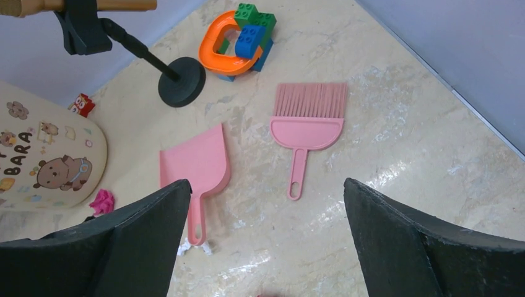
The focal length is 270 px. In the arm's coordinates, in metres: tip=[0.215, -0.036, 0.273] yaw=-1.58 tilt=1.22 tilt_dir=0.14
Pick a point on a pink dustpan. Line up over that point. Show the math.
Pink dustpan: pixel (194, 161)
Spot straight below the gripper: (336, 234)
Gap right in the picture ~ -0.242 m
Gap up in the picture ~ 0.136 m
Picture right, in the arm's axes = (cos(yaw), sin(yaw)) = (cos(-1.58), sin(-1.58)) = (-0.009, -1.000)
Picture up, in the arm's axes = (-sin(yaw), cos(yaw)) = (1.000, -0.009)
Move = gap right * picture right + gap up * picture up = -0.242 * (-0.009, -1.000) + 0.136 * (1.000, -0.009) = (0.138, 0.241) m
Target = tip + move = (0.215, -0.036) + (0.138, 0.241) = (0.353, 0.205) m
Distance to move = sqrt(0.138**2 + 0.241**2) = 0.278 m
Lined up before the move (within 0.02 m)? 0.278 >= 0.02, so no
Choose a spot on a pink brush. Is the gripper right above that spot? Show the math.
Pink brush: pixel (307, 120)
Spot straight below the gripper: (336, 234)
Gap right in the picture ~ -0.027 m
Gap up in the picture ~ 0.173 m
Picture right, in the arm's axes = (cos(yaw), sin(yaw)) = (cos(-1.58), sin(-1.58)) = (-0.009, -1.000)
Picture up, in the arm's axes = (-sin(yaw), cos(yaw)) = (1.000, -0.009)
Move = gap right * picture right + gap up * picture up = -0.027 * (-0.009, -1.000) + 0.173 * (1.000, -0.009) = (0.173, 0.025) m
Target = tip + move = (0.215, -0.036) + (0.173, 0.025) = (0.388, -0.011) m
Distance to move = sqrt(0.173**2 + 0.025**2) = 0.175 m
Lined up (within 0.02 m)? 0.175 >= 0.02, so no
